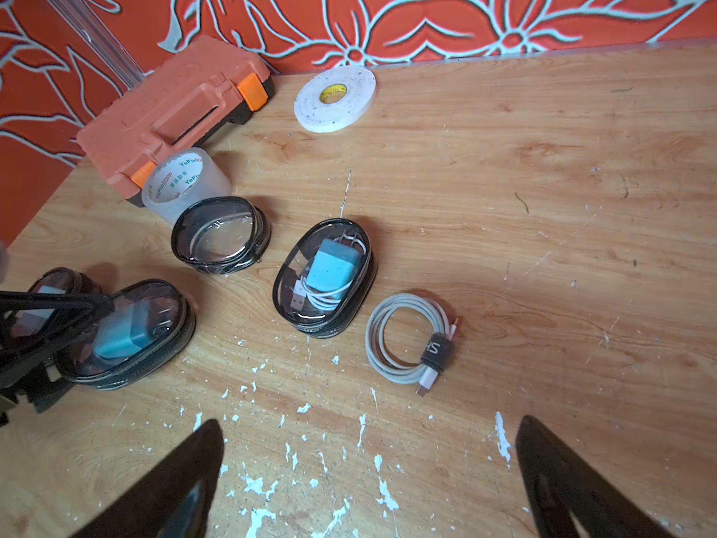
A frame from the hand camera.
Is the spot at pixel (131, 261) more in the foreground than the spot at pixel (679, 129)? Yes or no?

No.

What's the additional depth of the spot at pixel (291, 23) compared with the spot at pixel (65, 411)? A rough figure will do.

15 centimetres.

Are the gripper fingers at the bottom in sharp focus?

No, the dark fingers at the bottom edge look blurry.

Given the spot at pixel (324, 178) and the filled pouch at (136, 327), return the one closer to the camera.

The filled pouch at (136, 327).

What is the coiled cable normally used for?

It is normally used to charge a device or carry data between devices.

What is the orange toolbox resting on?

The orange toolbox is resting on the wood-patterned tabletop.

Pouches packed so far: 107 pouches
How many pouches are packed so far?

107 pouches

